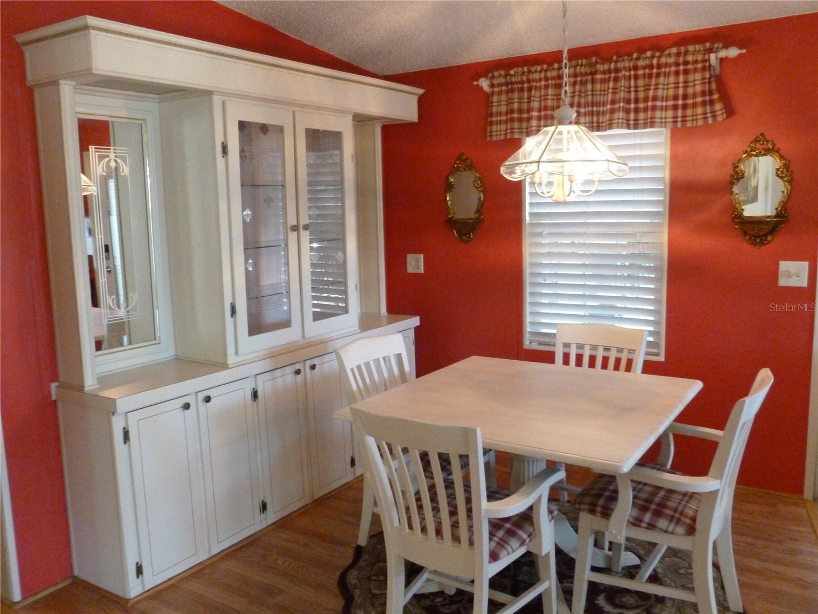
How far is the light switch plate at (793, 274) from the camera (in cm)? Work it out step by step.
Opposite edges: (777, 274), (808, 274)
Real span ≈ 14.6 cm
Span in pixels = 808 − 777 = 31 px
Focal length ≈ 660 px
Distance = focal length × real span ÷ span in pixels = 660 × 14.6 ÷ 31 = 310.8 cm
